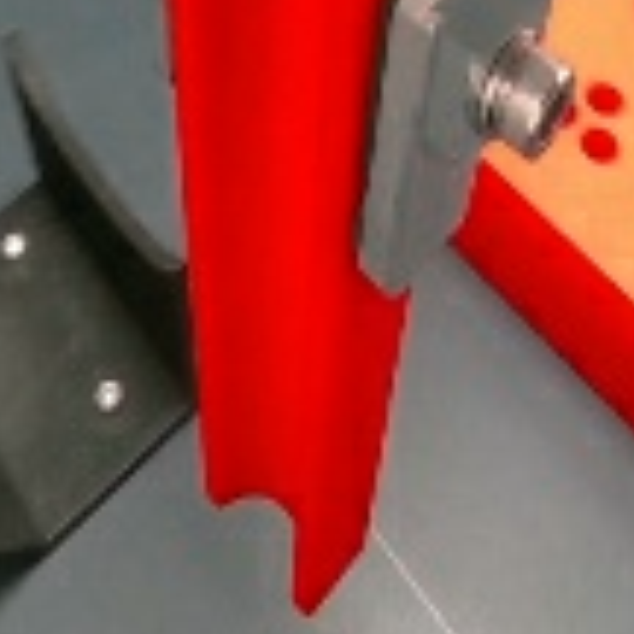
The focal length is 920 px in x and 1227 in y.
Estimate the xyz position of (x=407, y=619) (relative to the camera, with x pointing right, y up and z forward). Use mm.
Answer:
(33, -84, 344)

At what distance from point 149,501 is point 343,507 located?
167mm

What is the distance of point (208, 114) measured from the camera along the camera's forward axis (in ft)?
0.52

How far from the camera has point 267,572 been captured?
1.147 ft

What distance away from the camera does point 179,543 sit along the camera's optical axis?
35.3 centimetres

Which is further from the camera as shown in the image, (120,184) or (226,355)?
(120,184)

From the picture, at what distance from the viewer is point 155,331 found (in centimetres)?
36.7

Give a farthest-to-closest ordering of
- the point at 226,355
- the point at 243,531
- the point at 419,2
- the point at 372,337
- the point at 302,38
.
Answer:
1. the point at 243,531
2. the point at 226,355
3. the point at 372,337
4. the point at 302,38
5. the point at 419,2

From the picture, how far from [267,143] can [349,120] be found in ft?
0.12

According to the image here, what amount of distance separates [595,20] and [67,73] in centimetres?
25.2

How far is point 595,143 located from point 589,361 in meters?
0.07

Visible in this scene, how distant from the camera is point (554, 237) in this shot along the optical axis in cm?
36.3

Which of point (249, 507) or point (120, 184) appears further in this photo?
point (120, 184)

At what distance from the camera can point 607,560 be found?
357mm

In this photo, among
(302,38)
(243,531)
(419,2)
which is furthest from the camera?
(243,531)

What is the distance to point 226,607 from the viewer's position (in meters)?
0.34

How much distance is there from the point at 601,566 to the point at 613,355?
0.06 m

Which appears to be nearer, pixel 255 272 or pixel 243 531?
pixel 255 272

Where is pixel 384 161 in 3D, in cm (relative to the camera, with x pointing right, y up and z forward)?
(0.9, 1.6, 13.0)

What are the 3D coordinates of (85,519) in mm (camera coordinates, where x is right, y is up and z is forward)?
(-91, -60, 355)

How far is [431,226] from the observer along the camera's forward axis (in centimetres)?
14.1

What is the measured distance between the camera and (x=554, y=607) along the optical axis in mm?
348

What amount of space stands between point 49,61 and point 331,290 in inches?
13.61
